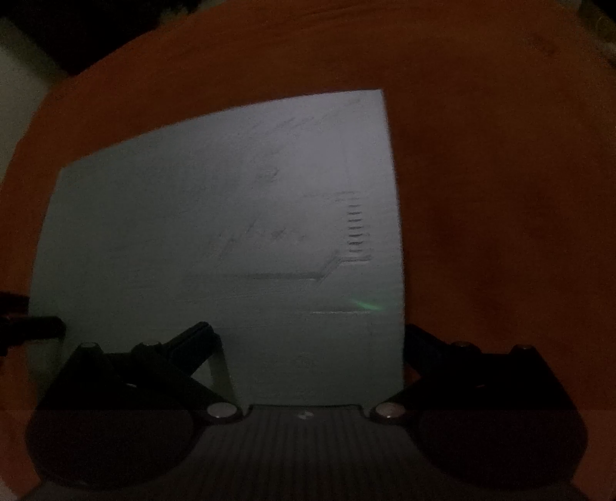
**Question:** How far from the camera would you say point (319, 83) is?
**Answer:** approximately 16.6 inches

**Question:** how far is it point (329, 21) to point (126, 61)
**Answer:** approximately 28.2 inches

**Question:** What distance is point (263, 89) from the camera at?
**Answer:** approximately 17.5 inches

**Question:** Please tell me the depth of point (416, 33) as seen from the camera.
**Answer:** approximately 16.0 inches

